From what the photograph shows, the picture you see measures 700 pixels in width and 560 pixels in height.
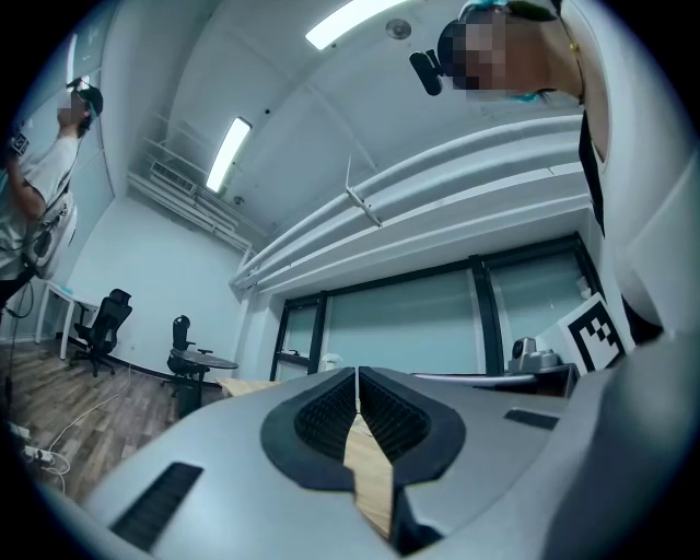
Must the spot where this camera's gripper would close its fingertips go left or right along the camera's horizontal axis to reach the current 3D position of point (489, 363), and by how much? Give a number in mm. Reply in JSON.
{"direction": "right", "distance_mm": 827}

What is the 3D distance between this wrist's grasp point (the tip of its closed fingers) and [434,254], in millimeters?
1223

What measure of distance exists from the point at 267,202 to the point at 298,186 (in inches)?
28.42

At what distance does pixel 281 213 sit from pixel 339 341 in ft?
8.049

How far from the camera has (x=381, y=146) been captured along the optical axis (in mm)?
1614

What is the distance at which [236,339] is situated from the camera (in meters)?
2.328

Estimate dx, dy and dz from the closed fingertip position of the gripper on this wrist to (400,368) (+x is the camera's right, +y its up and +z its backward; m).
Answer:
(0.376, -0.637, -1.094)

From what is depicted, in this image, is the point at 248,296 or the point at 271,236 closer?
the point at 248,296

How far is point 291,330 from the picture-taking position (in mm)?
2324

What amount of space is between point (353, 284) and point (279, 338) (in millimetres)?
1484

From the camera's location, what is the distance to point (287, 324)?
2.427 m

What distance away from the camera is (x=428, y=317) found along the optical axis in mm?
1234

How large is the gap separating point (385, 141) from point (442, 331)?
2.080m

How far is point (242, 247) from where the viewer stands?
2805 millimetres

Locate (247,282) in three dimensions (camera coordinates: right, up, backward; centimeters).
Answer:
(-180.2, -1.6, -255.5)

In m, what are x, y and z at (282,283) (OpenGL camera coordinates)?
(-1.033, -0.030, -2.325)

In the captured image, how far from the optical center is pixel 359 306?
1710mm

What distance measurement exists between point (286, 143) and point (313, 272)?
1.727 metres

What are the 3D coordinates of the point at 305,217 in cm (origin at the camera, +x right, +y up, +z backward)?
(-73.4, 101.4, -242.7)

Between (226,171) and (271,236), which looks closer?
(226,171)

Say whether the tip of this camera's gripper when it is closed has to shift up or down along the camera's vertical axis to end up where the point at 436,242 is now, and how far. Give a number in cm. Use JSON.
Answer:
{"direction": "up", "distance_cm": 33.2}

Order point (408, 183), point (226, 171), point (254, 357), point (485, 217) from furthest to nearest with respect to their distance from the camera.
point (254, 357) > point (226, 171) > point (408, 183) > point (485, 217)

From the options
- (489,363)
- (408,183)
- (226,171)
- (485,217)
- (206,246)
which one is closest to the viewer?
(489,363)

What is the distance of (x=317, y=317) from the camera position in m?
1.911

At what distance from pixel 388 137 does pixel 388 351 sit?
7.435ft

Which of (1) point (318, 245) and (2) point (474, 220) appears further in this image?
(1) point (318, 245)

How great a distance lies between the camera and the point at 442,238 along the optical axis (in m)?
1.054
